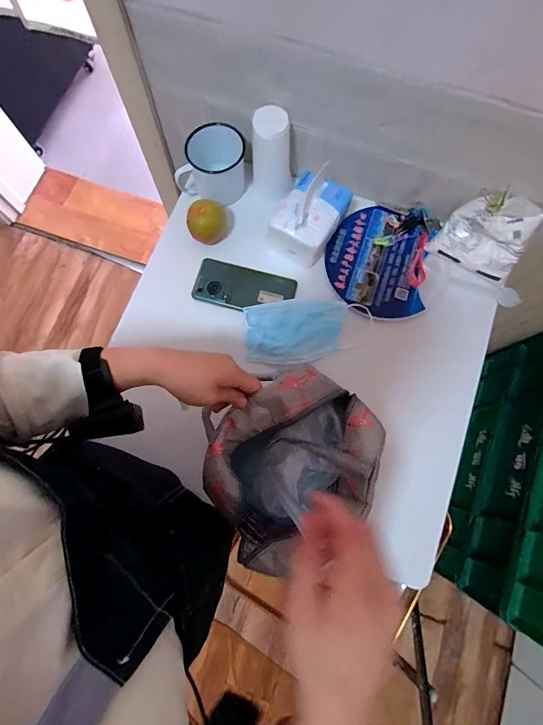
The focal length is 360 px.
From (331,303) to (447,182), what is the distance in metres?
0.256

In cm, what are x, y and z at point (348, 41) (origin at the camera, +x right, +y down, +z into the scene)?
(9.1, -38.3, 43.7)

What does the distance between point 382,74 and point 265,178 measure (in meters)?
0.214

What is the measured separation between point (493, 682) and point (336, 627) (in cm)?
134.5

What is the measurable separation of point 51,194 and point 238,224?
1276 millimetres

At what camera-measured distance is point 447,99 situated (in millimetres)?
475

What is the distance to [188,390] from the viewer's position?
0.368 meters

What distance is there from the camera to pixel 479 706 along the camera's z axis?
1109 millimetres

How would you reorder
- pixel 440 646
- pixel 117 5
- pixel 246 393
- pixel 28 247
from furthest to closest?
pixel 28 247, pixel 440 646, pixel 117 5, pixel 246 393

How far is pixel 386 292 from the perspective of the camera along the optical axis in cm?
61.7

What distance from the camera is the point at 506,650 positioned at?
3.653 ft

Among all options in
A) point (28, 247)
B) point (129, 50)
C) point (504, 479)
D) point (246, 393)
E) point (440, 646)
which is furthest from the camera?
point (28, 247)

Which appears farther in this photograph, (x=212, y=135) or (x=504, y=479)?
(x=504, y=479)

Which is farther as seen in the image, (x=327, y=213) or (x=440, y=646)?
(x=440, y=646)

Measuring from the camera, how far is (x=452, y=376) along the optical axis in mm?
594

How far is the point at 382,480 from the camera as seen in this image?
0.584m

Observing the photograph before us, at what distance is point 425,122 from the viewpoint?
51.1 centimetres

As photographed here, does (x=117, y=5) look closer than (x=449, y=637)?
Yes

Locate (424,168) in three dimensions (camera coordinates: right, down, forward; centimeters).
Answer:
(23.5, -30.1, 57.6)

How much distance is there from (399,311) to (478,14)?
1.157 ft

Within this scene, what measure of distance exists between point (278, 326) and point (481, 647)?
1.239 metres

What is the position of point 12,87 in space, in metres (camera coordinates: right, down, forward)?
(-0.879, -0.931, 1.163)

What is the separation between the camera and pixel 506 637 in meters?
1.120
